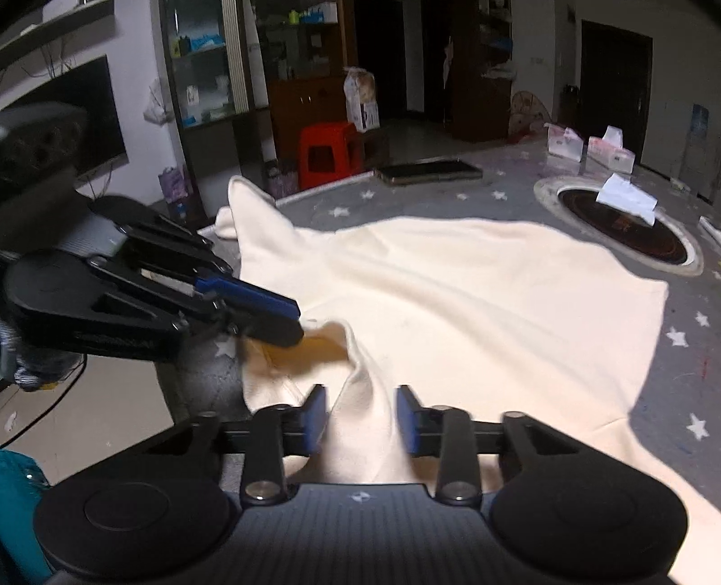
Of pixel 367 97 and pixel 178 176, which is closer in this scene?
pixel 178 176

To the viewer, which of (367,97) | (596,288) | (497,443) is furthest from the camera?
(367,97)

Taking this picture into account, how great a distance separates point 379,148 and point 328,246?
7.486 ft

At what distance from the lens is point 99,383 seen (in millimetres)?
1030

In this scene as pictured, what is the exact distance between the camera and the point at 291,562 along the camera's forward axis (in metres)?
0.038

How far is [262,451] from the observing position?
0.232 ft

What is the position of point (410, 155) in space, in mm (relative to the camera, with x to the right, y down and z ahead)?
(476, -1464, 2889)

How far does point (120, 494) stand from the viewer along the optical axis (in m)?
0.043

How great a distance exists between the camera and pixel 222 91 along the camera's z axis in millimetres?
1300

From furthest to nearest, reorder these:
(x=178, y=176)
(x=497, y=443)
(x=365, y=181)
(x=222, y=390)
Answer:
(x=178, y=176) → (x=365, y=181) → (x=222, y=390) → (x=497, y=443)

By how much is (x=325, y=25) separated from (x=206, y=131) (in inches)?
49.23

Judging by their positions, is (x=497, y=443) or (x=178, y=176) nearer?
(x=497, y=443)

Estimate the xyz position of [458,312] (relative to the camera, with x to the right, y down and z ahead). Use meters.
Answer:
(0.068, 0.001, 0.224)

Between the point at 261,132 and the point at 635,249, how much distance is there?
1.953 m

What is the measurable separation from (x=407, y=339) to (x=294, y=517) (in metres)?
0.174

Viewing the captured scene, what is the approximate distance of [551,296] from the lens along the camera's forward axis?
0.239m

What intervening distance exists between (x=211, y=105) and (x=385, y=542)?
182.0 centimetres

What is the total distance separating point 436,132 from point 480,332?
426.9 cm

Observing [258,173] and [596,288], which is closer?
[596,288]

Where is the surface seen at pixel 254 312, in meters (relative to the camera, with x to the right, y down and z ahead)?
(-0.053, 0.001, 0.162)

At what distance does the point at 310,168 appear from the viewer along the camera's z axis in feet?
6.276

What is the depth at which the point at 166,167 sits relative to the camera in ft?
5.144

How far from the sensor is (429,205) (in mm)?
391
